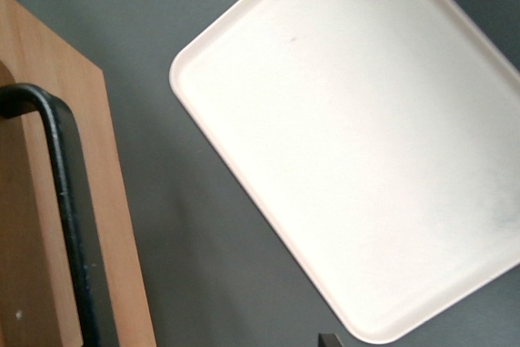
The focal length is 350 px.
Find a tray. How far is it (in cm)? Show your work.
Location: (363, 118)
Edges: (264, 215), (494, 47)
Size in the image = √((494 - 264)² + (215 - 47)²) = 285 px
Actual size ≈ 25.9 cm
Distance from the camera = focal length × actual size / size in the image = 350 × 25.9 / 285 = 31.8 cm
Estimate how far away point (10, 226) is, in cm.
14.1
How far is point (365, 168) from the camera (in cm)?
34.3
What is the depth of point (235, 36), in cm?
37.0
